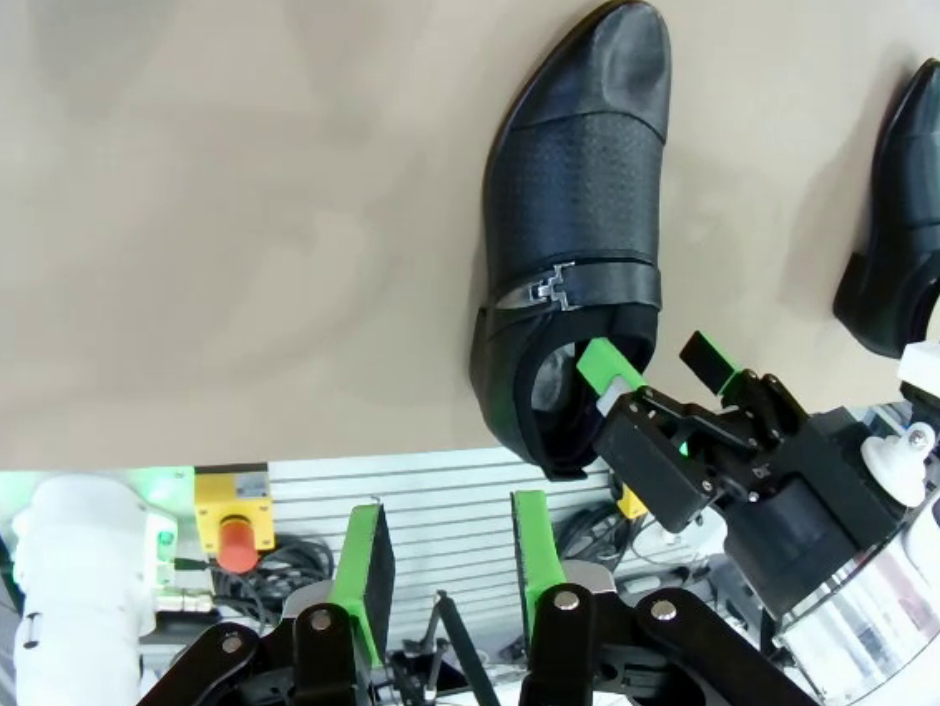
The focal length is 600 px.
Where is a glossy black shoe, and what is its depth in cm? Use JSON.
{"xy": [573, 226], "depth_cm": 29.7}
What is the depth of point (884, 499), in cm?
20.6
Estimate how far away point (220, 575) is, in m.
0.619
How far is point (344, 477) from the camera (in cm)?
62.2
